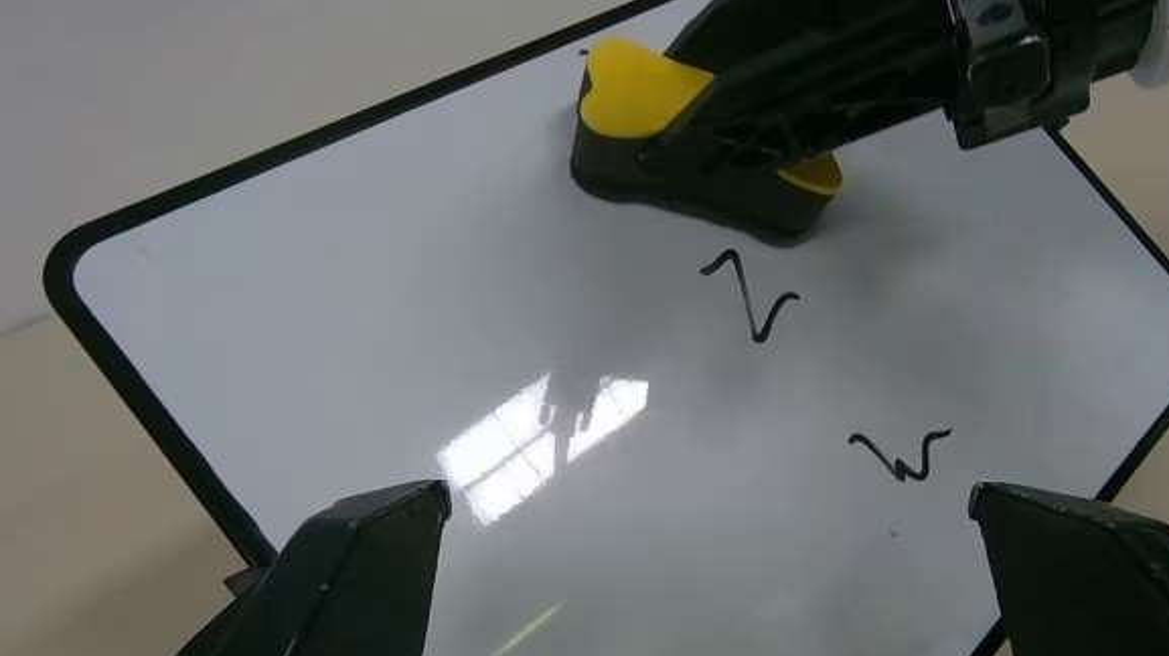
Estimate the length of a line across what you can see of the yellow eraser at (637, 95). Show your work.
True size ~ 2.3 cm
Edges: (620, 139), (655, 53)
Size in the image = sqrt((655 - 620)**2 + (139 - 53)**2) = 93 px
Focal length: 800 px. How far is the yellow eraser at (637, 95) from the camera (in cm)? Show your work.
Distance from the camera = focal length * true size / size in the image = 800 * 2.3 / 93 = 19.8 cm
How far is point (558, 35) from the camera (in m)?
0.211
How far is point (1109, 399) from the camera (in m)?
0.237
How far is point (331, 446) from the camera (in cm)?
15.2
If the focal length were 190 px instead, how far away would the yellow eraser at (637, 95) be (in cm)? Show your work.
Distance from the camera = focal length * true size / size in the image = 190 * 2.3 / 93 = 4.7 cm
